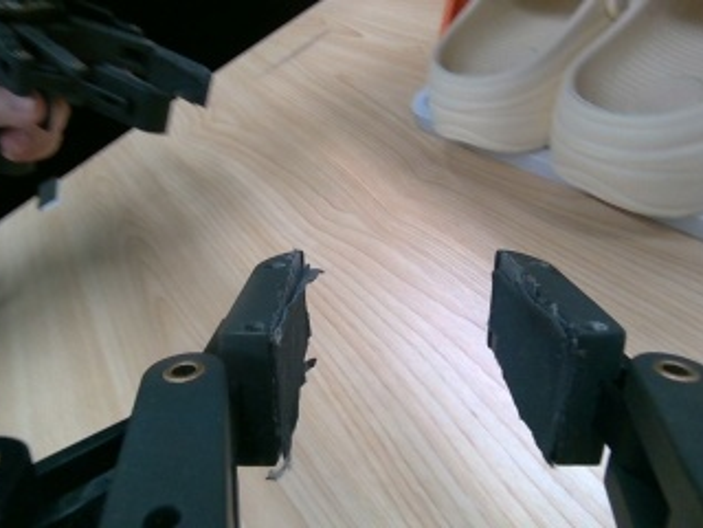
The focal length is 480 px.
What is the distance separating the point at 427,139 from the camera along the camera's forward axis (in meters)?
0.324

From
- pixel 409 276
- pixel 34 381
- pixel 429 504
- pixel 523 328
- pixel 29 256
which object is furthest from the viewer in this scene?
pixel 29 256

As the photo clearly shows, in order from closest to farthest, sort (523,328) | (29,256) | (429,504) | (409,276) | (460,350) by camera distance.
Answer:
(523,328), (429,504), (460,350), (409,276), (29,256)

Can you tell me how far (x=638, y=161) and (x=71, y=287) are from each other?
1.236 ft

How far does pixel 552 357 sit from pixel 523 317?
0.45 inches

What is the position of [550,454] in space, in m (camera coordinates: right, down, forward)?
(0.033, 0.031, 0.078)

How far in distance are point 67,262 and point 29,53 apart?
0.191 metres

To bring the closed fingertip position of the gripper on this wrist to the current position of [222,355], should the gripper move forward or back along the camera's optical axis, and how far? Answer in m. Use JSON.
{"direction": "back", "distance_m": 0.040}

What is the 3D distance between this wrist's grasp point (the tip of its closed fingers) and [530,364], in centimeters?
3.7

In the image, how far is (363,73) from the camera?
409mm

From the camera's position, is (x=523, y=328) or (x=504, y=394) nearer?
(x=523, y=328)

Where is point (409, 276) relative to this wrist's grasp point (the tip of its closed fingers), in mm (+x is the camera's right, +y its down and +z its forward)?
(20, 0, 146)

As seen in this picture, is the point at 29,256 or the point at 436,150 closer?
the point at 436,150

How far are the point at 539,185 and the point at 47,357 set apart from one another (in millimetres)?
333

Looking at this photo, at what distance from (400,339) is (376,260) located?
55 mm

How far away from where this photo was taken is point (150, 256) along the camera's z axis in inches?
13.91

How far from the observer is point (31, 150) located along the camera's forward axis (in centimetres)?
29.7

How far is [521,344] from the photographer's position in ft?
0.286

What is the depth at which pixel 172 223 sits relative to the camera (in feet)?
1.215

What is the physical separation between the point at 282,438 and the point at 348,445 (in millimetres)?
145

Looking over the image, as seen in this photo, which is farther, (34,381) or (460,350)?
(34,381)

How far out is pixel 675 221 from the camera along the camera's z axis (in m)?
0.216

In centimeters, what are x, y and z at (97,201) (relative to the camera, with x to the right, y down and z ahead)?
(-22.9, -5.7, 43.4)

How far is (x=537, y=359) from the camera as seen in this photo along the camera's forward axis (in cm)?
8.1

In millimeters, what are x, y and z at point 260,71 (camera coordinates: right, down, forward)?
(-92, -195, 484)

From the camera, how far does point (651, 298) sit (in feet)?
0.669

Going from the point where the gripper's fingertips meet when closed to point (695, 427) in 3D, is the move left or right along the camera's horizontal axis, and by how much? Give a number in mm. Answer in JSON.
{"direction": "right", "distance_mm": 30}
